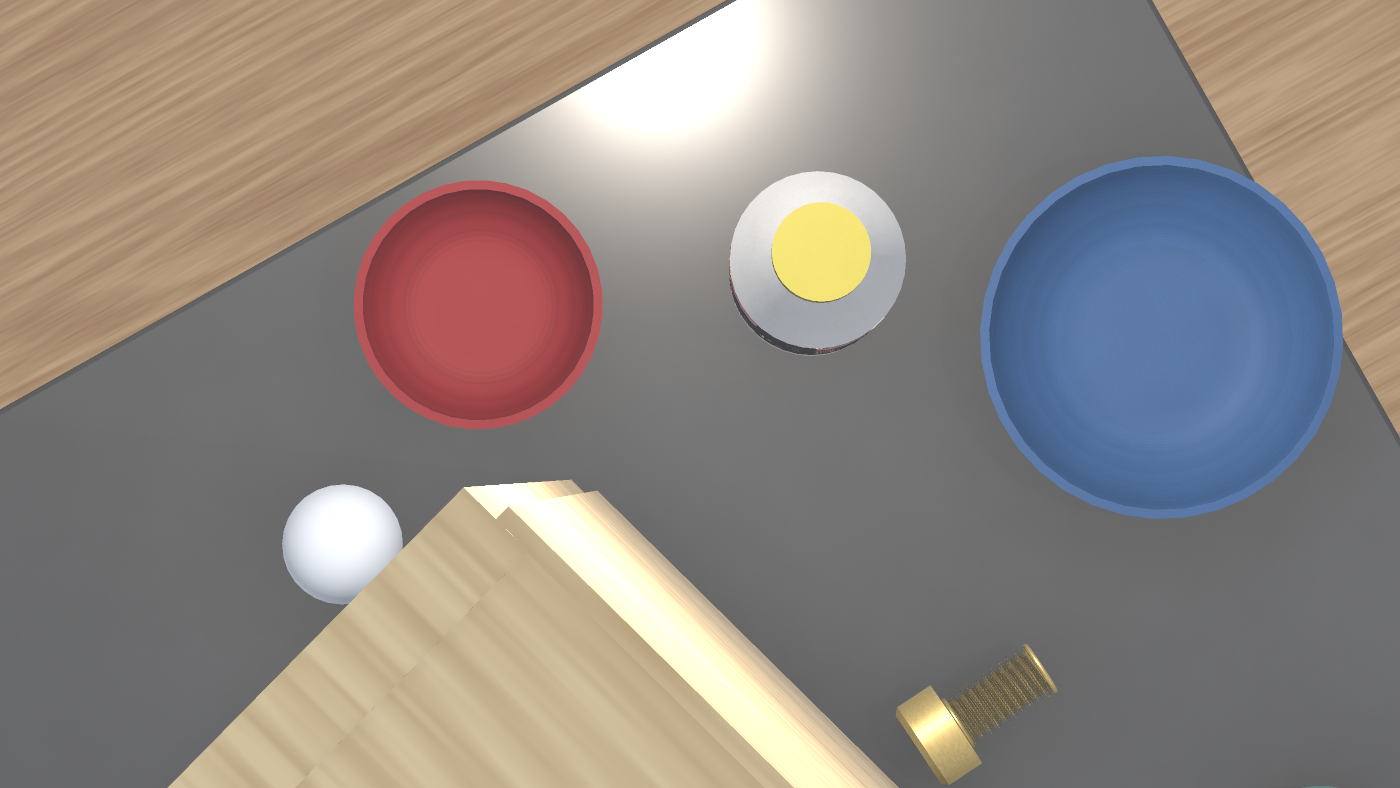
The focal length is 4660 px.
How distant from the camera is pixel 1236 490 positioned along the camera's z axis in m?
1.54

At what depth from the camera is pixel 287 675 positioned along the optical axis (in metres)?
0.90

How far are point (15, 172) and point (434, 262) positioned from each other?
2.782 ft

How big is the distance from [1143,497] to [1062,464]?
0.095 feet

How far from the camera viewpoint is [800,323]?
1439mm

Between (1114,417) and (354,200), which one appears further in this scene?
(354,200)

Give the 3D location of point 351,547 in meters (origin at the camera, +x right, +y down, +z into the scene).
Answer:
(-0.114, 0.050, 1.525)

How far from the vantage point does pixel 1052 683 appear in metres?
1.54

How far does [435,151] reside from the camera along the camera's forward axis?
236.6 centimetres

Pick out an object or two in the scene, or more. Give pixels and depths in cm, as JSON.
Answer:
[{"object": "bowl", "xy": [478, 304], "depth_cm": 156.1}, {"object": "ball", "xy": [340, 541], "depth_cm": 152.4}]

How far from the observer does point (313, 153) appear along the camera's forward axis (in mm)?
2366

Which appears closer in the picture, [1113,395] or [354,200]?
[1113,395]

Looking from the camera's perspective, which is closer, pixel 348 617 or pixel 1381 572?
pixel 348 617

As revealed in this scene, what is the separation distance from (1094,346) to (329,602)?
0.27 meters

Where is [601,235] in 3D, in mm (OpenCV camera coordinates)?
(-33, -53, 1566)

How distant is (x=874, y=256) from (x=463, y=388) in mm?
189

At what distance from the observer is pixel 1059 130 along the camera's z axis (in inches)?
61.64

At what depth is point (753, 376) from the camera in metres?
1.56
